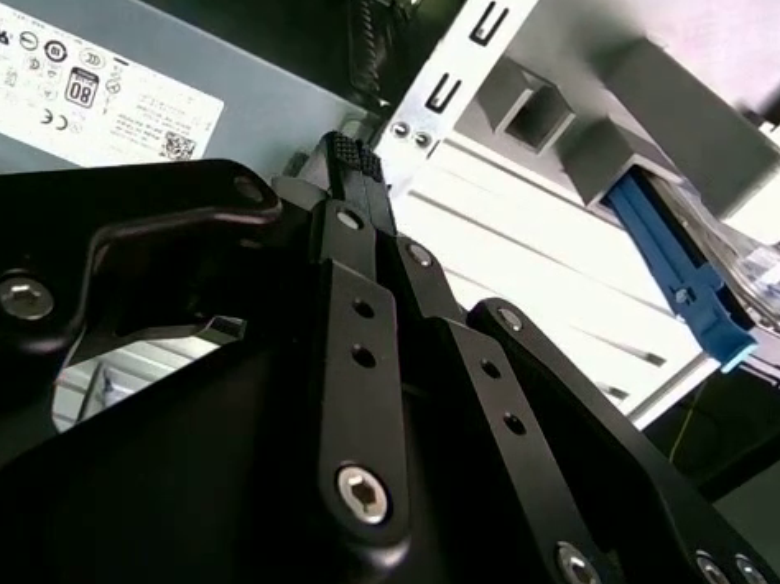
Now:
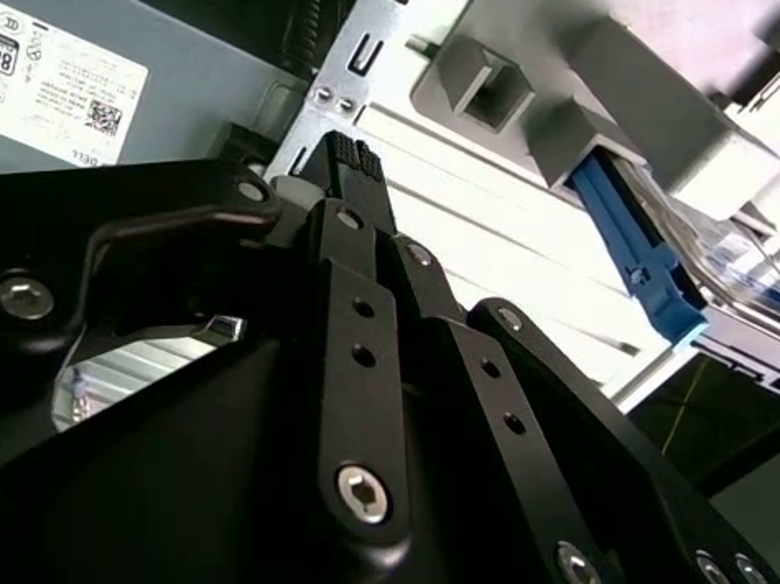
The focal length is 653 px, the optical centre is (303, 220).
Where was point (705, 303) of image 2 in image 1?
[752, 324]
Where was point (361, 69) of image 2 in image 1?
[438, 107]
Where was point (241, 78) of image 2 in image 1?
[312, 110]
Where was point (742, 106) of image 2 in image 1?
[775, 124]
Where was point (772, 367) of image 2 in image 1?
out of view
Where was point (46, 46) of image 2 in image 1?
[126, 81]
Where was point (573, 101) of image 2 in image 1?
[608, 120]
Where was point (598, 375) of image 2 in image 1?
[618, 384]
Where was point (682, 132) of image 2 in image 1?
[730, 158]
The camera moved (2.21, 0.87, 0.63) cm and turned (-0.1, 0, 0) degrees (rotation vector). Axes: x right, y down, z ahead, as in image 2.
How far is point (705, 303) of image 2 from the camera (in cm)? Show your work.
Same point in image 1: (752, 324)
Lens distortion: small
Corrected for the turn = (752, 324) rotated by (0.1, 0, 0) degrees = (752, 323)
Disparity in x = 752 - 705 = 47 px
Pixels from centre = 752 - 303 = 449 px
Depth = (focal length * move right - pixels from centre * move ahead) / disparity = (653 * 2.21 - 449 * 0.63) / 47 = (1443.13 - 282.87) / 47 = 1160.26 / 47 = 24.7 cm
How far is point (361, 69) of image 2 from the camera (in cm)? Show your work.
Same point in image 1: (438, 107)
Lens distortion: small
Corrected for the turn = (438, 107) rotated by (0.1, 0, 0) degrees = (438, 106)
Disparity in x = 438 - 361 = 77 px
Pixels from centre = 438 - 303 = 135 px
Depth = (focal length * move right - pixels from centre * move ahead) / disparity = (653 * 2.21 - 135 * 0.63) / 77 = (1443.13 - 85.05) / 77 = 1358.08 / 77 = 17.6 cm
